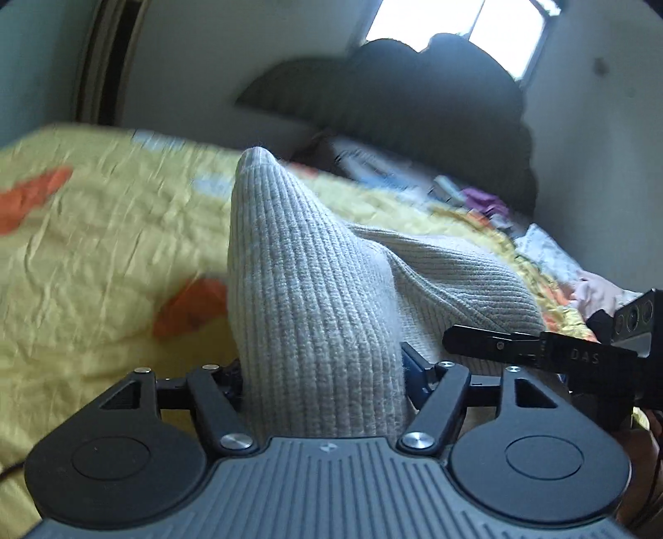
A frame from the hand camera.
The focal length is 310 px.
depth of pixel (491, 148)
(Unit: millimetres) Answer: It's 1559 mm away.
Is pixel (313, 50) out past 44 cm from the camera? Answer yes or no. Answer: Yes.
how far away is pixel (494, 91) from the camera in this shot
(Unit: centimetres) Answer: Around 133.0 cm.
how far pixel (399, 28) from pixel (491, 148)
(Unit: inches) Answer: About 35.0 in.
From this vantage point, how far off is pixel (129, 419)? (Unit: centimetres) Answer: 6.0 cm from the camera.
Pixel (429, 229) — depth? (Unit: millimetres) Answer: 612 mm from the camera.
